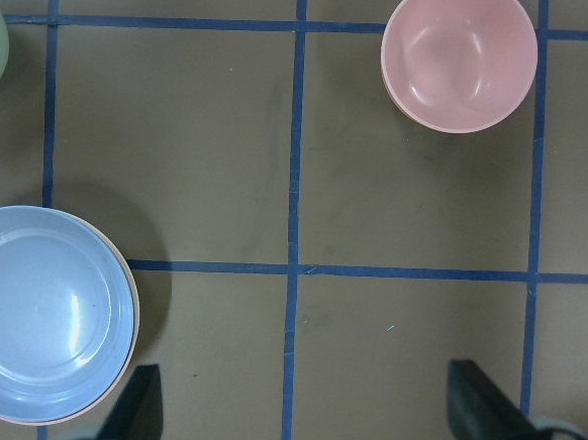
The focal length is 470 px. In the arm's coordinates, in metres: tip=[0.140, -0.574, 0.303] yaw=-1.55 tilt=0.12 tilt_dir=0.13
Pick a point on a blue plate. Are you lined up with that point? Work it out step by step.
Blue plate: at (40, 307)
Where the gripper would land: (285, 271)
Gap right in the picture ≈ -0.244 m
Gap up in the picture ≈ -0.031 m
Picture right, in the arm's axes = (cos(yaw), sin(yaw)) = (cos(-1.55), sin(-1.55)) = (0.021, -1.000)
Picture up, in the arm's axes = (-sin(yaw), cos(yaw)) = (1.000, 0.021)
Move = gap right × picture right + gap up × picture up = -0.244 × (0.021, -1.000) + (-0.031) × (1.000, 0.021) = (-0.036, 0.243) m
Goal = tip + move = (0.140, -0.574) + (-0.036, 0.243) = (0.104, -0.331) m
Distance to move = √((-0.036)² + 0.243²) = 0.246 m
Lined up (within 0.02 m)? 0.246 ≥ 0.02, so no
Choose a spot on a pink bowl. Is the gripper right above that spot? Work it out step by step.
Pink bowl: at (459, 42)
Where the gripper would land: (285, 271)
Gap right in the picture ≈ 0.171 m
Gap up in the picture ≈ 0.219 m
Picture right, in the arm's axes = (cos(yaw), sin(yaw)) = (cos(-1.55), sin(-1.55)) = (0.021, -1.000)
Picture up, in the arm's axes = (-sin(yaw), cos(yaw)) = (1.000, 0.021)
Move = gap right × picture right + gap up × picture up = 0.171 × (0.021, -1.000) + 0.219 × (1.000, 0.021) = (0.223, -0.166) m
Goal = tip + move = (0.140, -0.574) + (0.223, -0.166) = (0.363, -0.740) m
Distance to move = √(0.223² + (-0.166)²) = 0.278 m
Lined up (within 0.02 m)? 0.278 ≥ 0.02, so no
